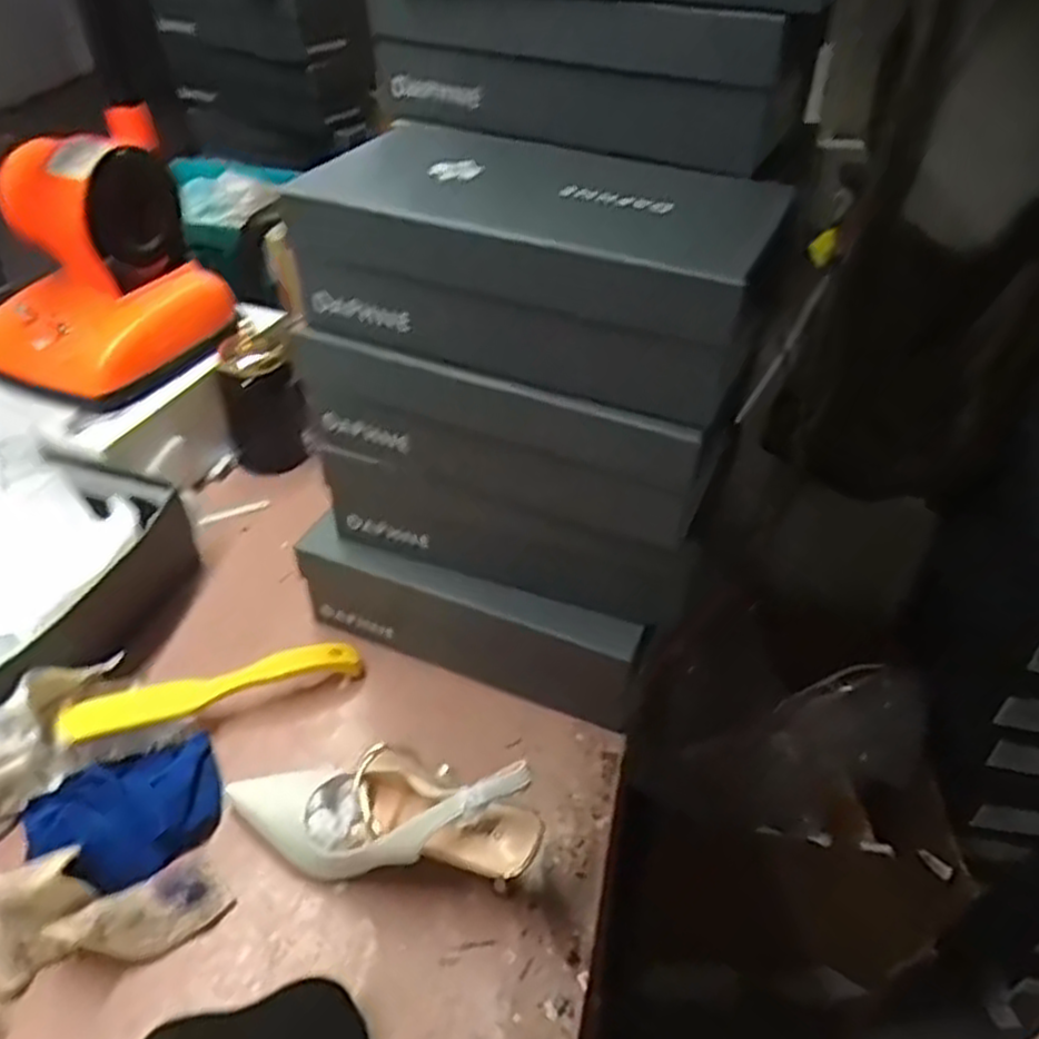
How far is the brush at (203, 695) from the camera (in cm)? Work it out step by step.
Edges: (53, 728), (360, 654)
True size across the view ≈ 24.9 cm
Size in pixels = √((360 - 53)² + (728 - 654)²) = 316 px
Focal length ≈ 840 px
Distance = focal length × true size / size in pixels = 840 × 24.9 / 316 = 66.2 cm
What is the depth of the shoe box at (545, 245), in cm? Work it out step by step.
Edges: (283, 187), (763, 312)
True size across the view ≈ 32.8 cm
Size in pixels = √((763 - 283)² + (312 - 187)²) = 496 px
Distance = focal length × true size / size in pixels = 840 × 32.8 / 496 = 55.5 cm
